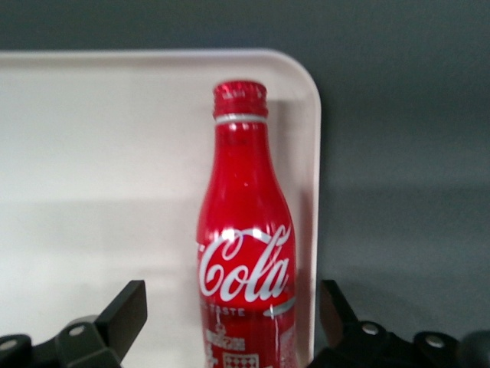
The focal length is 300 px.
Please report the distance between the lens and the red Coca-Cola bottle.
14.1cm

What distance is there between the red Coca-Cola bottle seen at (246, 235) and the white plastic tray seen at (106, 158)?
11.2cm

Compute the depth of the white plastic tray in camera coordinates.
19.1cm

